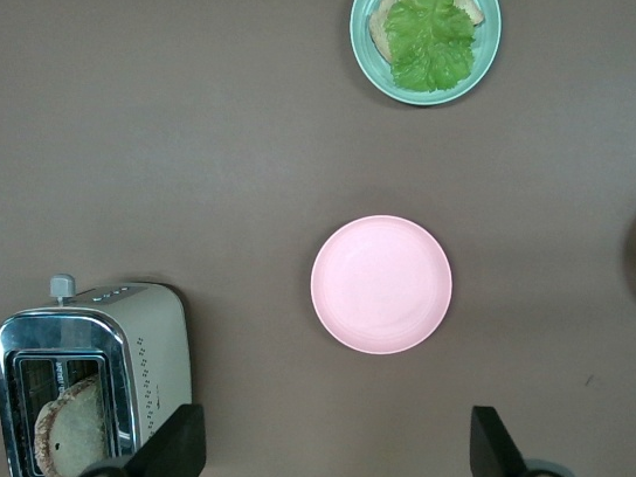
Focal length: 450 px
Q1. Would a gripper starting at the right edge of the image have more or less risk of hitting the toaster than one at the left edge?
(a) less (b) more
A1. (a)

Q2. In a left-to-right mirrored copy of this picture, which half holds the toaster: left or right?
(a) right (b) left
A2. (a)

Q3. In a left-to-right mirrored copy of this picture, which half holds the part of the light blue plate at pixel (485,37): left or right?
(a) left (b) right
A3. (a)

